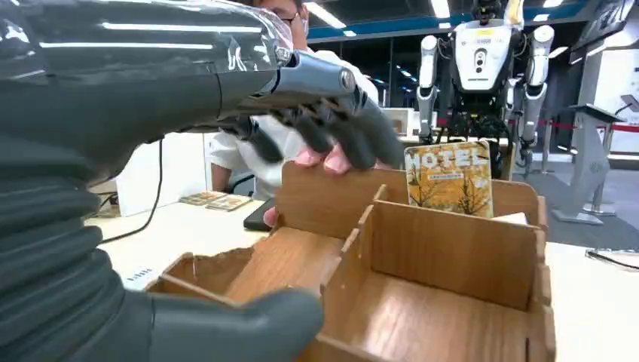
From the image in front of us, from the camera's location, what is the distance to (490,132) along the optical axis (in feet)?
6.48

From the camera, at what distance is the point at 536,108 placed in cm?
177.6

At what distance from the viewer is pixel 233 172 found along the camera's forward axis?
1.09 meters

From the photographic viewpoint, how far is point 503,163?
2018 millimetres

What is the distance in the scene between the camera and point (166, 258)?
0.40 meters
